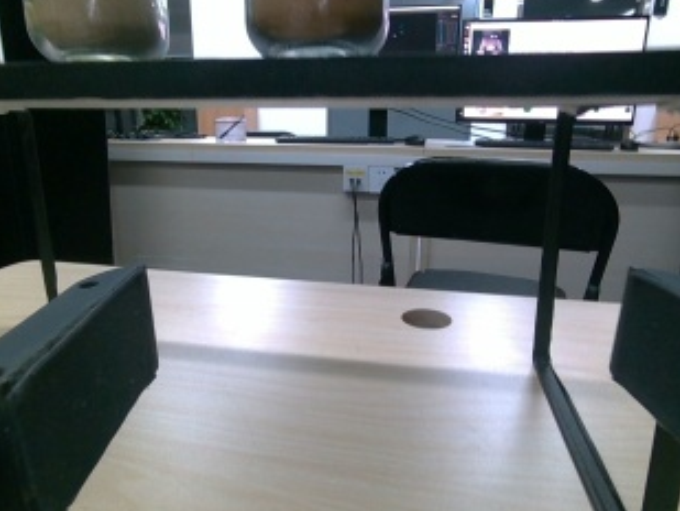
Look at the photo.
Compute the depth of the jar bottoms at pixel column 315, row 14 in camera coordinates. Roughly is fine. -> 176 mm.
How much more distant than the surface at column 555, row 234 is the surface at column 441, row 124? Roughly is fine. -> 1536 mm.
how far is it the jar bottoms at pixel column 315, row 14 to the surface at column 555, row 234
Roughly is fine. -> 267 mm.
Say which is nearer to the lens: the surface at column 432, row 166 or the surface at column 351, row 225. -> The surface at column 432, row 166.
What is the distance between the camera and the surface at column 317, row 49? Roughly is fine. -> 183 mm.
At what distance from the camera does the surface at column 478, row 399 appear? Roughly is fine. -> 344 mm.
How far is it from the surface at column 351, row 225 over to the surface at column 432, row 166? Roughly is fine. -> 757 mm.
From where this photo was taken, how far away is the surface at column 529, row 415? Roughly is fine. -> 327 mm.
